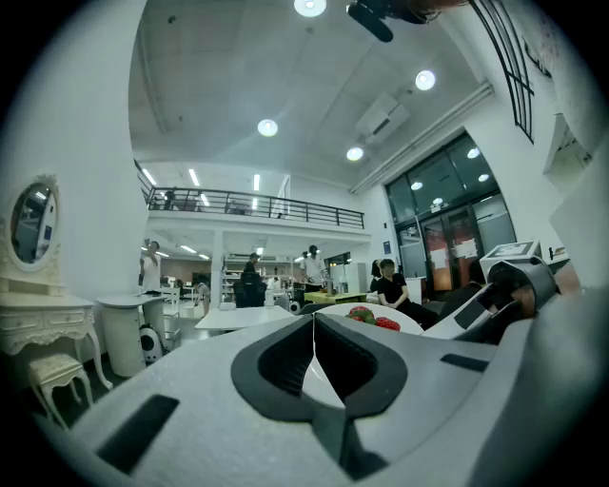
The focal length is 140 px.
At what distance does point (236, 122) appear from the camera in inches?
135.62

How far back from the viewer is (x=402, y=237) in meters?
4.786

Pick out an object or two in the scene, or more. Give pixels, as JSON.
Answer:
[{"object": "plate", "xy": [333, 311]}]

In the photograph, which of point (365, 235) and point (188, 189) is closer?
point (188, 189)

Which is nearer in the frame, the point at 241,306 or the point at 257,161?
the point at 241,306

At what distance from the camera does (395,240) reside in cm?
484.4

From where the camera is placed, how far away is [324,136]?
443.2 centimetres

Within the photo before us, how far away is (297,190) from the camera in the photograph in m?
5.337

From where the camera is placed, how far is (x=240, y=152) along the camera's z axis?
4395 mm

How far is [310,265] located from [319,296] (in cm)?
114.5

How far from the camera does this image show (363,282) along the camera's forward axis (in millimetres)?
5750

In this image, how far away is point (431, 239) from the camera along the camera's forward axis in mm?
3742

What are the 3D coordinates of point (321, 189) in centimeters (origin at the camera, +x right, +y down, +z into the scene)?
(51.3, -226.3, 577.4)

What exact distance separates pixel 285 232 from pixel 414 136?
5.404 m

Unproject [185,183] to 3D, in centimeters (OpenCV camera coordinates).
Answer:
(-598.6, -295.2, 539.7)

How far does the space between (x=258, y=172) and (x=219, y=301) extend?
5298mm

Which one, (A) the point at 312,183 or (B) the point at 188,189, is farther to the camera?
(A) the point at 312,183

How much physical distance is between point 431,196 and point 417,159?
1391mm
